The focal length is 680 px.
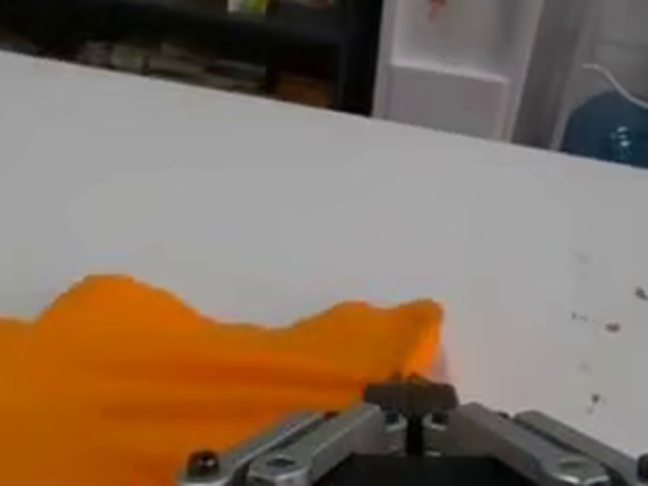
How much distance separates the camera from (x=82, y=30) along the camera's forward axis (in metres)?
1.820

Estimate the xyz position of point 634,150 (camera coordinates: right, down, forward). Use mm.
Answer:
(692, -206, 1463)

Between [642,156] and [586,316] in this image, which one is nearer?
[586,316]

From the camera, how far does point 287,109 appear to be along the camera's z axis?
43.3cm

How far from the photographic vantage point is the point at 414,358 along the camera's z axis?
0.270m

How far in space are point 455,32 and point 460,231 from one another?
3.547 feet

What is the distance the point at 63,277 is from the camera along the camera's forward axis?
0.300 m

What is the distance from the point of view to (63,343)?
268 mm

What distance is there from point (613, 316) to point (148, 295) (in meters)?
0.200

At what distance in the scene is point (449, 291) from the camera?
0.304 m

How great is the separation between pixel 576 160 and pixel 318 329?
21.9cm

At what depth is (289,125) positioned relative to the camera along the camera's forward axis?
16.35 inches

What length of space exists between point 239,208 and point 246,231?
0.019m

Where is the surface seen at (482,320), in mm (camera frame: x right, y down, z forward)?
(69, 33, 290)

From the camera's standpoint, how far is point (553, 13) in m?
1.534

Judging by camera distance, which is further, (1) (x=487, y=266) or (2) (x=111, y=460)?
(1) (x=487, y=266)

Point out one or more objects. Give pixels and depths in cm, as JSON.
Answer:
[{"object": "orange cloth", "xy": [117, 406], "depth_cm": 24.7}]

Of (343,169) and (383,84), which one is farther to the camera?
(383,84)
